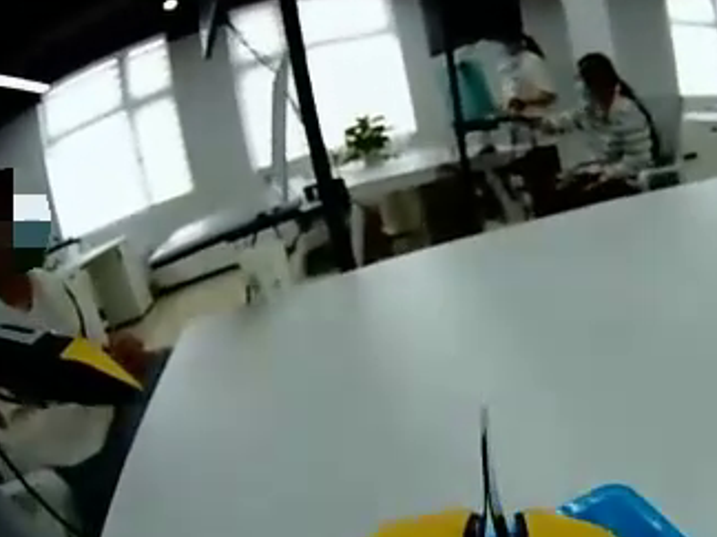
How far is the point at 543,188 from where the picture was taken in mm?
2124

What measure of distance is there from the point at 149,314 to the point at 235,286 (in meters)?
0.852

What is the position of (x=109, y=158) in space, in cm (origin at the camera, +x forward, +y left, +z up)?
(396.2, 246.4, 103.5)

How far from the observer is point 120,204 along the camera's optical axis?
4079 mm

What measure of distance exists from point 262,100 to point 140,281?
1.953 m

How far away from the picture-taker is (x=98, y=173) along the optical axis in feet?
13.031

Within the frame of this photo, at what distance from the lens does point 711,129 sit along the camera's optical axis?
2.239 meters

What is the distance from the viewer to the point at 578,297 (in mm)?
420

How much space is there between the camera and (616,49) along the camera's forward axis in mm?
2973

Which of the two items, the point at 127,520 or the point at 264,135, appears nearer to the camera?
the point at 127,520

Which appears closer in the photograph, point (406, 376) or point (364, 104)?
point (406, 376)

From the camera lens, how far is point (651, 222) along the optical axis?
0.586m

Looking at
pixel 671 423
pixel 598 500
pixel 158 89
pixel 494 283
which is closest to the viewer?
pixel 598 500

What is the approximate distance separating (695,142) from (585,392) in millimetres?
3114

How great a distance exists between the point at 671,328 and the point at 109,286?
4203 mm

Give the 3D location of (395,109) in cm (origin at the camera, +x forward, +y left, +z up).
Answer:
(416.0, -28.4, 147.1)

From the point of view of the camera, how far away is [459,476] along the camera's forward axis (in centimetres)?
24.7

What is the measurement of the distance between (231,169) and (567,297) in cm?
409.2

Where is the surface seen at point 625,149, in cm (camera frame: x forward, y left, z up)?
(176.6, -114.4, 55.0)

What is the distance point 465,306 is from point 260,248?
290 millimetres

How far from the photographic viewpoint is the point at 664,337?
0.308 m

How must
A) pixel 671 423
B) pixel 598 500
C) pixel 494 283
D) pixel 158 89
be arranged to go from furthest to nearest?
1. pixel 158 89
2. pixel 494 283
3. pixel 671 423
4. pixel 598 500

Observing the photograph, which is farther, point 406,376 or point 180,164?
point 180,164
